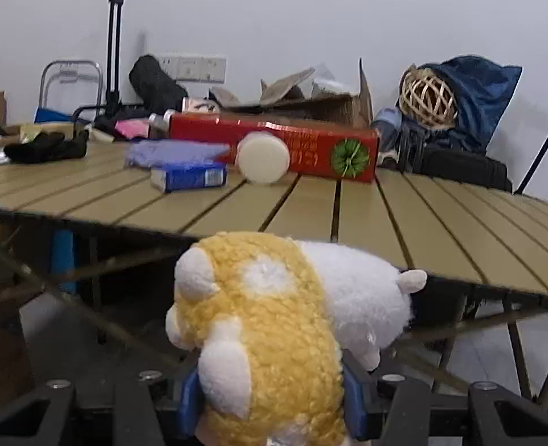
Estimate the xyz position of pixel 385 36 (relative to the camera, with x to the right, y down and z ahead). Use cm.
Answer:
(36.6, -62.4, 128.3)

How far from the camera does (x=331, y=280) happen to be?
0.16 meters

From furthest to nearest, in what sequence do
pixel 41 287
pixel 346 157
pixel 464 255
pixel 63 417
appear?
pixel 346 157, pixel 41 287, pixel 464 255, pixel 63 417

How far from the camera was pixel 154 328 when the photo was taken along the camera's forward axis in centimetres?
110.1

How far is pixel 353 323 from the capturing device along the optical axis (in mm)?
159

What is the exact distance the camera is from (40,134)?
2.103 feet

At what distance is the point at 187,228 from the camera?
338 millimetres

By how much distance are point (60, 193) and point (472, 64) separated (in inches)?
45.86

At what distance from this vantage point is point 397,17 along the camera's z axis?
4.130 ft

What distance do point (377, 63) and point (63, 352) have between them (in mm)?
1273

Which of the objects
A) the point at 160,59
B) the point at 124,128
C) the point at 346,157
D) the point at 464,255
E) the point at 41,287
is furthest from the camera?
the point at 160,59

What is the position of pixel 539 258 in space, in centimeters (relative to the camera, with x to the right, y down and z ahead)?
(26.8, 3.1, 36.7)

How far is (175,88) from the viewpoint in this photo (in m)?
1.34

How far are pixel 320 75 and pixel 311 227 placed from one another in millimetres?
899

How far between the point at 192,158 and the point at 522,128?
124.4 centimetres

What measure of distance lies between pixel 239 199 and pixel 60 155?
37.4cm

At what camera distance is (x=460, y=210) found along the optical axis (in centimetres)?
52.8

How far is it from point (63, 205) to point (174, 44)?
3.929 ft

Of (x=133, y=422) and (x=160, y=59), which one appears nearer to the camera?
(x=133, y=422)

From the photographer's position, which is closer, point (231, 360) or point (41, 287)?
point (231, 360)

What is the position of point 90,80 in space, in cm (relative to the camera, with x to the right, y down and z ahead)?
(-70.3, -55.9, 146.5)

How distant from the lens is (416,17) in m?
1.25

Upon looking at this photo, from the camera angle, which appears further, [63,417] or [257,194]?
[257,194]
